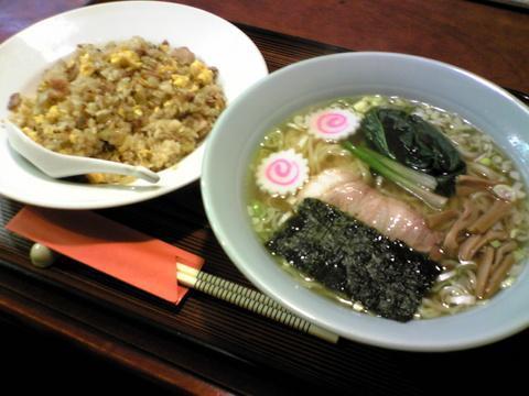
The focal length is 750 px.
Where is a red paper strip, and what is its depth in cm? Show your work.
Location: (107, 249)
Opposite edges: (17, 213), (200, 266)
Size in the image = √((200 - 17)² + (266 - 213)²) = 191 px
Real size ≈ 12.6 cm
Distance from the camera = focal length · real size / size in the image = 750 · 12.6 / 191 = 49.5 cm
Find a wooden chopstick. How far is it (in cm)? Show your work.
Location: (248, 300)
Opposite edges: (176, 268), (337, 339)
Size in the image = √((337 - 176)² + (339 - 268)²) = 176 px
Real size ≈ 10.9 cm
Distance from the camera = focal length · real size / size in the image = 750 · 10.9 / 176 = 46.4 cm
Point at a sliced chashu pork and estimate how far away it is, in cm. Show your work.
Location: (371, 208)
Opposite edges: (313, 177), (438, 242)
Size in the image = √((438 - 313)² + (242 - 177)²) = 141 px
Real size ≈ 9.2 cm
Distance from the camera = focal length · real size / size in the image = 750 · 9.2 / 141 = 48.9 cm
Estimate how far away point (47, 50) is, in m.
0.622
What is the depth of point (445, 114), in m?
0.537
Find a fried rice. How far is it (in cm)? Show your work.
Location: (122, 103)
Opposite edges: (12, 112), (224, 97)
Size in the image = √((224 - 12)² + (112 - 97)²) = 213 px
Real size ≈ 16.3 cm
Distance from the camera = focal length · real size / size in the image = 750 · 16.3 / 213 = 57.4 cm
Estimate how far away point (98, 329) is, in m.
0.469
